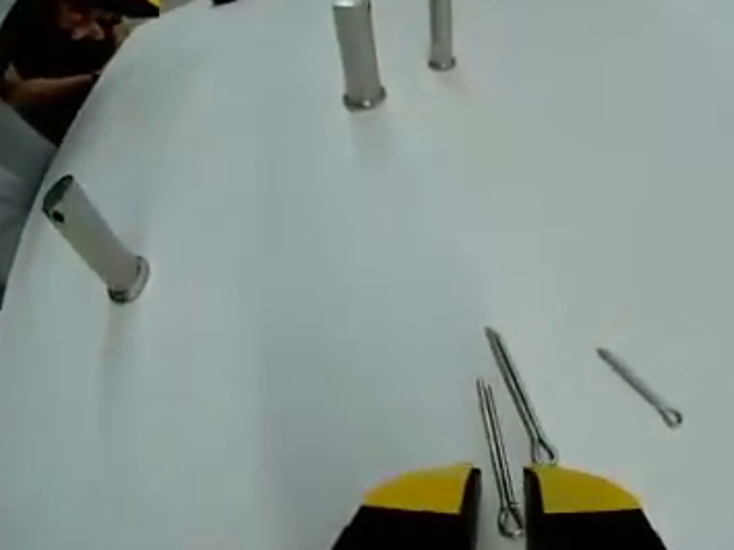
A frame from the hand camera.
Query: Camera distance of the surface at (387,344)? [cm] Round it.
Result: about 15 centimetres
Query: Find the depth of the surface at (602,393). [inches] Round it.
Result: about 5 inches
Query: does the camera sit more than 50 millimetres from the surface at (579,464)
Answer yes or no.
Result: yes
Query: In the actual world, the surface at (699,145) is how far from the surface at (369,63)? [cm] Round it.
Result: about 19 centimetres
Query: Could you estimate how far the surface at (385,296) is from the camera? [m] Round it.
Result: about 0.17 metres
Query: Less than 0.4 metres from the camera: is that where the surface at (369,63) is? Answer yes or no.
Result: yes
